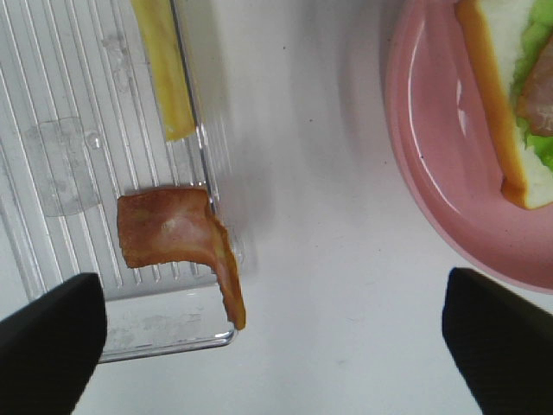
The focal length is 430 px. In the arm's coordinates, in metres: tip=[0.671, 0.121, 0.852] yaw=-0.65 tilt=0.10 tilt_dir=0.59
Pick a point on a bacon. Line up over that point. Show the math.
Bacon: at (166, 225)
Spot straight below the gripper: (264, 186)
Error right in the picture ≈ -0.053 m
Error up in the picture ≈ -0.021 m
Picture right, in the arm's axes = (cos(yaw), sin(yaw)) = (cos(-0.65), sin(-0.65)) = (0.796, -0.605)
Picture up, in the arm's axes = (-sin(yaw), cos(yaw)) = (0.605, 0.796)
Move = error right * picture right + error up * picture up = -0.053 * (0.796, -0.605) + (-0.021) * (0.605, 0.796) = (-0.055, 0.015) m
Target = tip + move = (0.671, 0.121) + (-0.055, 0.015) = (0.616, 0.136) m
Length of the move = sqrt((-0.055)^2 + 0.015^2) = 0.057 m
Lined up before the move (within 0.02 m)? 0.057 >= 0.02, so no
